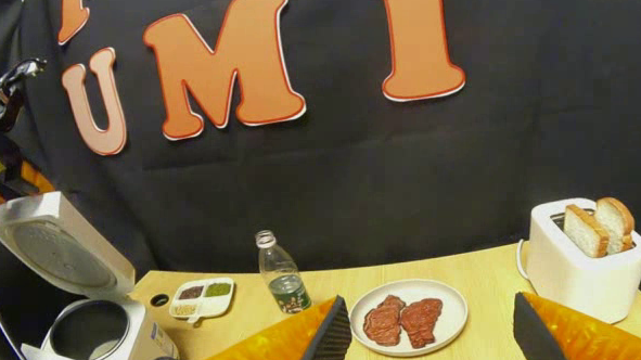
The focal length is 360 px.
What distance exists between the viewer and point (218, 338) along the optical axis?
2.025 feet

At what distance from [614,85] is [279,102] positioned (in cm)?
76.2

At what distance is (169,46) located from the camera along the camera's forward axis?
0.702 m

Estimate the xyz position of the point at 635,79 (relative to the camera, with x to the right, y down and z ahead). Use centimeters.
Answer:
(70.7, -25.6, 51.9)

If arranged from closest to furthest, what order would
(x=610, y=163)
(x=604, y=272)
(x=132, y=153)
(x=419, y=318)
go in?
1. (x=604, y=272)
2. (x=419, y=318)
3. (x=610, y=163)
4. (x=132, y=153)

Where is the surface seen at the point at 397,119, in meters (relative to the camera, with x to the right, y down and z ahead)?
(0.157, -0.141, 0.692)

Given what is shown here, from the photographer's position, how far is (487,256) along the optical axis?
2.191 feet

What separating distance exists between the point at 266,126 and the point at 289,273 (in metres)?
0.359

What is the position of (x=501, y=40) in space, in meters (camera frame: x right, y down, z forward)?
(0.356, -0.325, 0.583)

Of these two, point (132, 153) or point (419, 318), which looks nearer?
point (419, 318)

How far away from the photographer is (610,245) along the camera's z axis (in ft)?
1.133

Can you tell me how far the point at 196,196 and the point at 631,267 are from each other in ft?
2.939

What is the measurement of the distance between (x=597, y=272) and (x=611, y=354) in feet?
1.155

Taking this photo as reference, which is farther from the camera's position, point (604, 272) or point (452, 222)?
point (452, 222)

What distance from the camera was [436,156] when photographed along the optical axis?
0.707 meters

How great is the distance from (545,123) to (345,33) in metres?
0.484

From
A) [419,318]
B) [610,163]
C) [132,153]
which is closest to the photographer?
[419,318]

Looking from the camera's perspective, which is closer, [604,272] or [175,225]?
[604,272]

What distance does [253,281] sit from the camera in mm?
823

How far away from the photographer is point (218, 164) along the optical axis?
0.800 meters

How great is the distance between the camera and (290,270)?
566mm

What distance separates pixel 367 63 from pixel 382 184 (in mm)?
298

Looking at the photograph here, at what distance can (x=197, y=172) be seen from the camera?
0.821m
